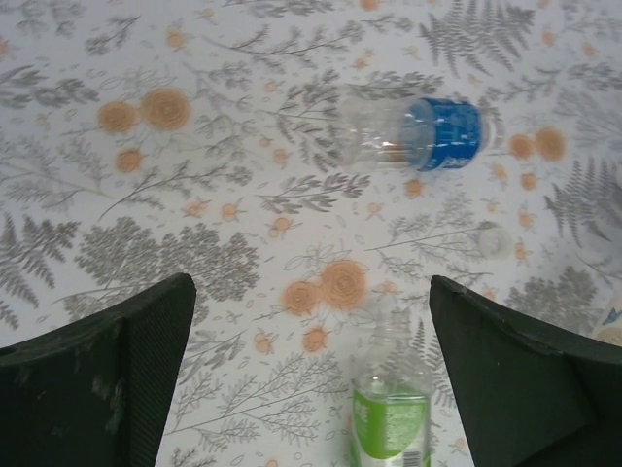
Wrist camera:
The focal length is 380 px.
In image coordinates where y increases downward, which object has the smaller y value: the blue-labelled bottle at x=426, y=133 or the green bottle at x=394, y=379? the blue-labelled bottle
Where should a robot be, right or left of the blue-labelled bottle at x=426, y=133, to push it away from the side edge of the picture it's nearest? right
